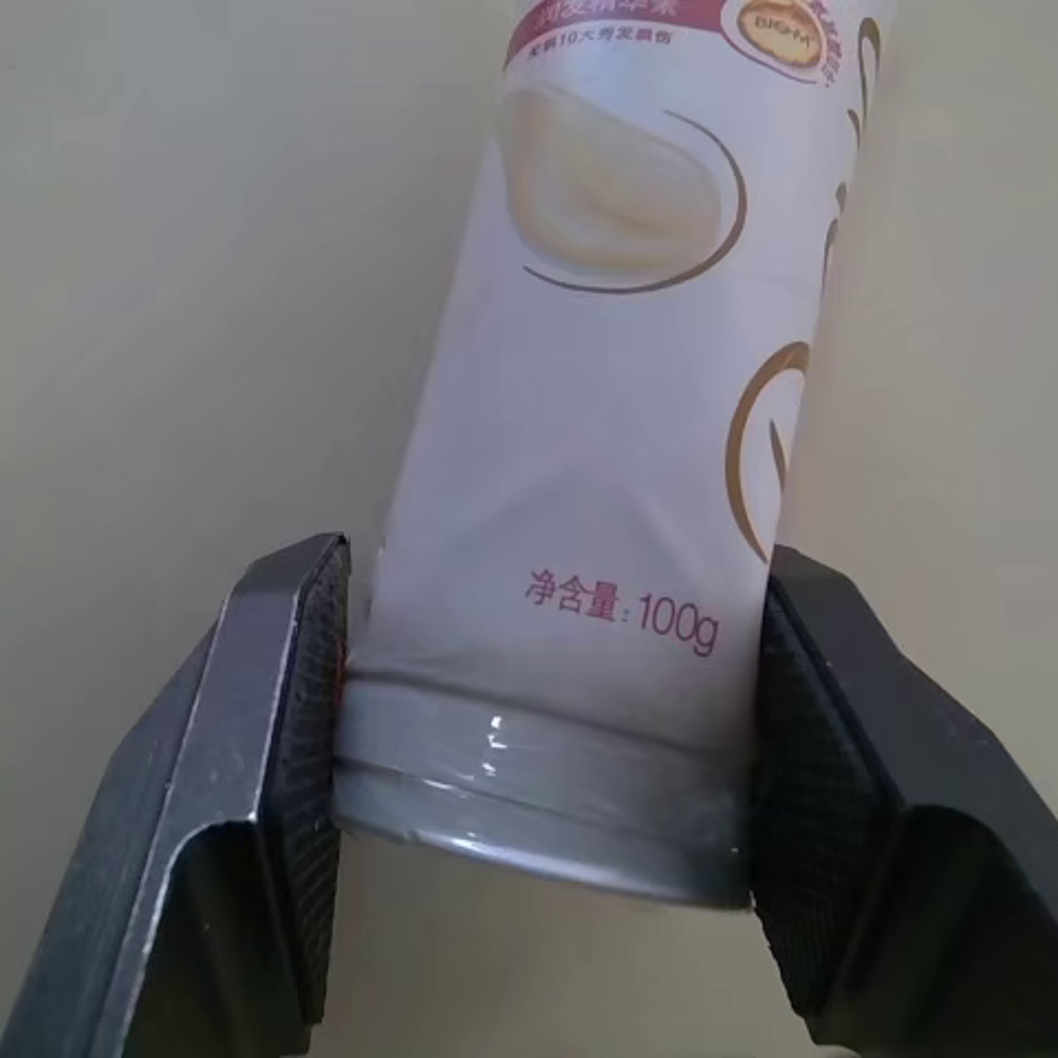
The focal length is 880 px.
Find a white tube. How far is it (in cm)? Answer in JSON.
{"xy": [549, 710], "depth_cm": 7.1}
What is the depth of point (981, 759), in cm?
6.1
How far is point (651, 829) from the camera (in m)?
0.07
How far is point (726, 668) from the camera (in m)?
0.07
